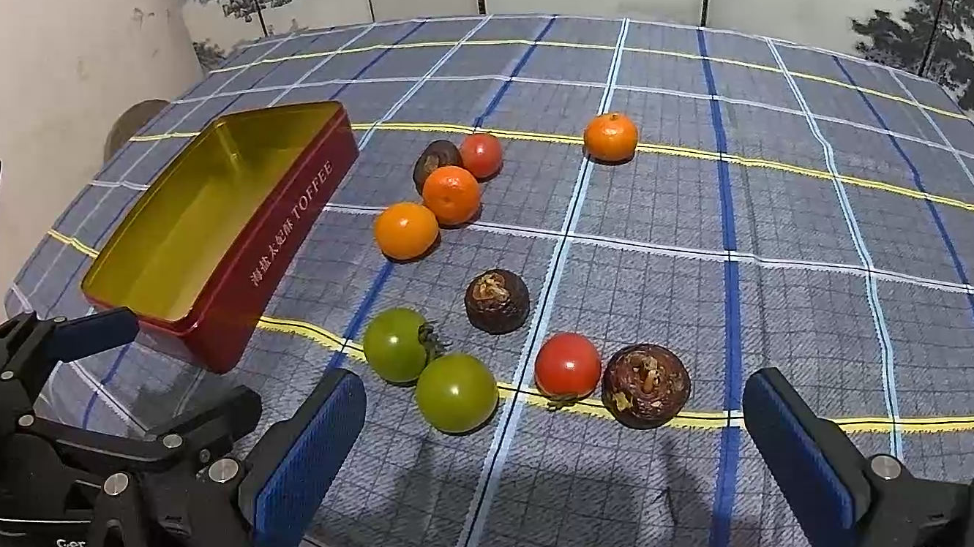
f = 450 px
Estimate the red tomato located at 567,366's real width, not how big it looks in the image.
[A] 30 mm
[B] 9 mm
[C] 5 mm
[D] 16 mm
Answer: [A]
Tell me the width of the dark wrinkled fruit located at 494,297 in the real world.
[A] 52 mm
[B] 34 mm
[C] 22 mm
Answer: [B]
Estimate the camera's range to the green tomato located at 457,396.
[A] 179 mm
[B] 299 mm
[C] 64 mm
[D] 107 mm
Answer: [A]
